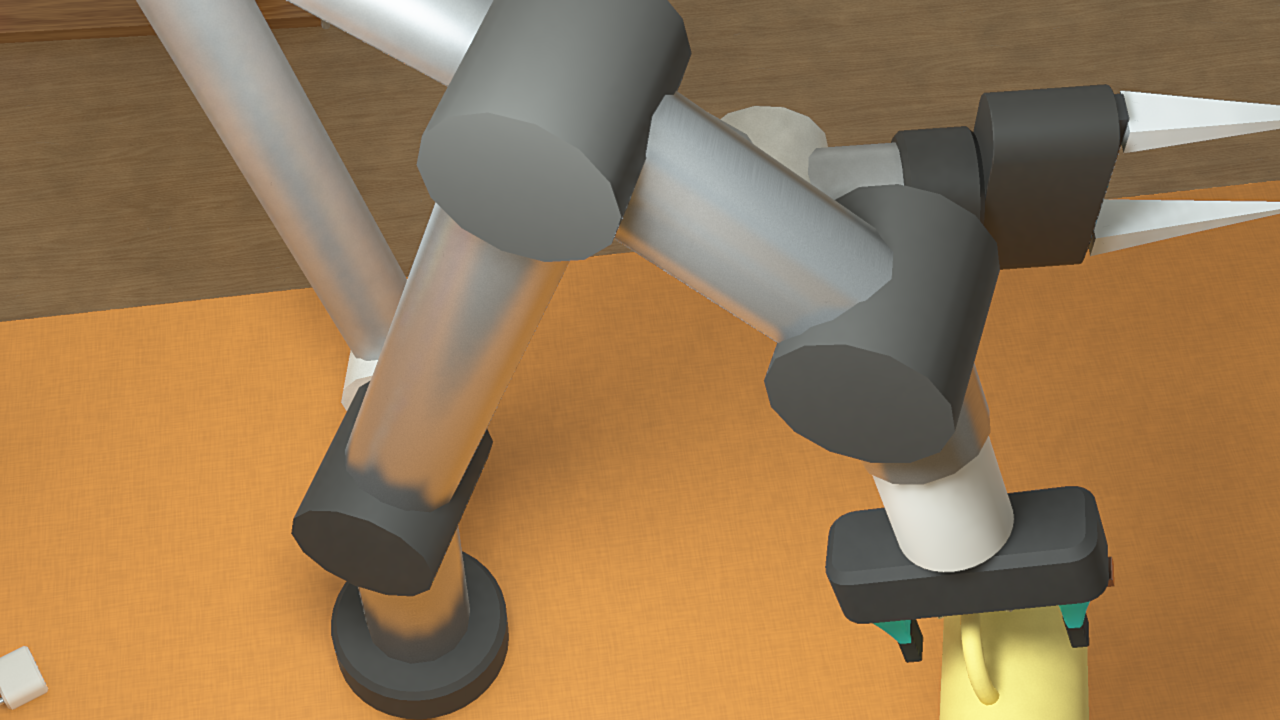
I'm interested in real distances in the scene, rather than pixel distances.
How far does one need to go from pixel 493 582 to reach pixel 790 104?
3.988ft

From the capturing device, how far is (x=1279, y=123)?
0.965m

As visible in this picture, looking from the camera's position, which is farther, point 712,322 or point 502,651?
point 712,322

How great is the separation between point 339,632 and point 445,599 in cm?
9.7

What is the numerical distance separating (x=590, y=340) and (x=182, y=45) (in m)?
0.463

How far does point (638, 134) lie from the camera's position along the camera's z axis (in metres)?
0.730

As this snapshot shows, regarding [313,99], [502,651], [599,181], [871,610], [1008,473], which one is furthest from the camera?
[313,99]

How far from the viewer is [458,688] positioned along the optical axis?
3.800 ft

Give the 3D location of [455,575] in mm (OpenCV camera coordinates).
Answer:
(-107, 125, 1113)

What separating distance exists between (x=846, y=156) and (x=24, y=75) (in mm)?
1595

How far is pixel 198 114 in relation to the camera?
2279 mm

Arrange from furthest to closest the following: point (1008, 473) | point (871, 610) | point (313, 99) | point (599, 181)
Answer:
point (313, 99)
point (1008, 473)
point (871, 610)
point (599, 181)

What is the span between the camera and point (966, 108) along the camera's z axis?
2.294 m

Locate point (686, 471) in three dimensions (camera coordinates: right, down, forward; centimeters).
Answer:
(3.1, 7.5, 128.5)

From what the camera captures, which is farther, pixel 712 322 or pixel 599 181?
pixel 712 322

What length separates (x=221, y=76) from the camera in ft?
3.173

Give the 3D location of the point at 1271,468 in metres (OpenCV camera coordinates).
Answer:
(0.426, 0.073, 1.290)

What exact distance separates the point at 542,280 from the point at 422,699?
0.424 meters

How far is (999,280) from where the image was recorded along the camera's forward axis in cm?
137.9

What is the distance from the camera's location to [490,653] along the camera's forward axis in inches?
46.04

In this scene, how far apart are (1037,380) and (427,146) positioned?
70.7 centimetres

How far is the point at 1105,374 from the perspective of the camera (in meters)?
1.333

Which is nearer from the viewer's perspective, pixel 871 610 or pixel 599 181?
pixel 599 181
